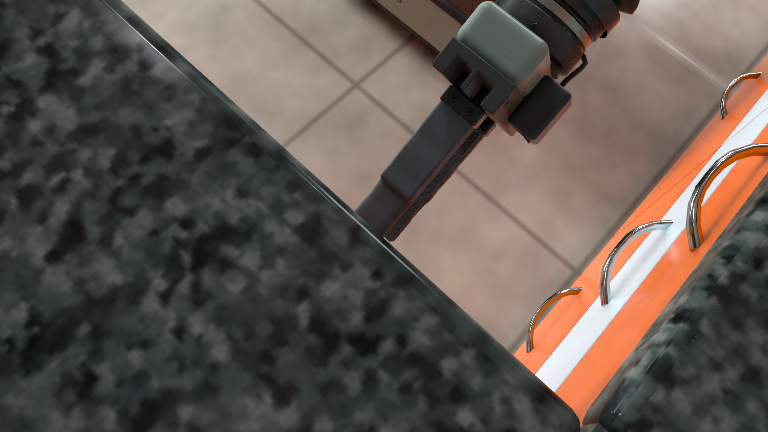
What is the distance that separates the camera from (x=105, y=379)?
0.270m

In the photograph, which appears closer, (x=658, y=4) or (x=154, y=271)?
(x=154, y=271)

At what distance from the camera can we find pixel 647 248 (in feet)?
2.296

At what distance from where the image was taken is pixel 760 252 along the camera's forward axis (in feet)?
1.046

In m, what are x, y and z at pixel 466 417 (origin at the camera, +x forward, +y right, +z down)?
(0.276, 0.036, 0.088)

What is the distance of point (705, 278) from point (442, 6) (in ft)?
3.302

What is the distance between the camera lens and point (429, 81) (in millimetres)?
1374

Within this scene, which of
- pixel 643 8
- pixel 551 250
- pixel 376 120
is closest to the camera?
pixel 551 250

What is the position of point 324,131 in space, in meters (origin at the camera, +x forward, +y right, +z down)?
(1.305, -0.123, -0.175)

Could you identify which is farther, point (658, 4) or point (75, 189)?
point (658, 4)

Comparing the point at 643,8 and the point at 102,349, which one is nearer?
the point at 102,349

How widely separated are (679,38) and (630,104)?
0.239 m

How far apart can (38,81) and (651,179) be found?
1.245 metres

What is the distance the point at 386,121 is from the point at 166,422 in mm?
1103

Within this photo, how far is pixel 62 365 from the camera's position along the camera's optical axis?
0.271 metres

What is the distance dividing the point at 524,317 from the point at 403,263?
936 mm

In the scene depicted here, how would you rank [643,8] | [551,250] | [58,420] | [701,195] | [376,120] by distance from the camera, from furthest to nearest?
[643,8], [376,120], [551,250], [701,195], [58,420]

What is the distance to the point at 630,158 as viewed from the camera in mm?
1340

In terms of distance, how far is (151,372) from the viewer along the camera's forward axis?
273mm

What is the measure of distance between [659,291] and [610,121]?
3.171ft

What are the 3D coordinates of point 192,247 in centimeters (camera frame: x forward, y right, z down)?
(29.6, -9.0, 1.5)

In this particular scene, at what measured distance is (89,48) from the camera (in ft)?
1.092

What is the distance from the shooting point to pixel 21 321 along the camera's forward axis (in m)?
0.277
